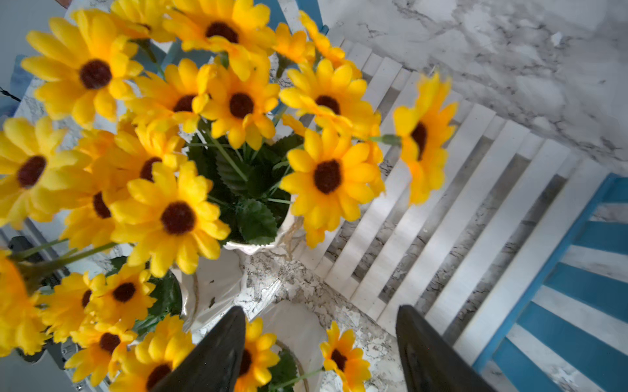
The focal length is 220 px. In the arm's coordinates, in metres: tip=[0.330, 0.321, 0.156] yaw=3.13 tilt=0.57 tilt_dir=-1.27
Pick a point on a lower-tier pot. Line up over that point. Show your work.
Lower-tier pot: pixel (210, 285)
Spot straight below the gripper: (341, 257)
Offset right in the picture ≈ -0.123 m
Offset up in the picture ≈ -0.022 m
Picture right, in the arm's axes = (cos(yaw), sin(yaw)) = (cos(3.13), sin(3.13)) = (-1.000, 0.012)
Picture up, in the arm's axes = (-sin(yaw), cos(yaw)) = (-0.012, -1.000)
Move = offset right * picture right + offset up * picture up = -0.123 * (-1.000, 0.012) + (-0.022) * (-0.012, -1.000) = (0.123, 0.021) m
Target = tip + move = (0.330, 0.321) + (0.123, 0.021) = (0.453, 0.342) m
Length of the move = sqrt(0.123^2 + 0.021^2) = 0.125 m
Lined up already (within 0.02 m)? 0.125 >= 0.02, so no
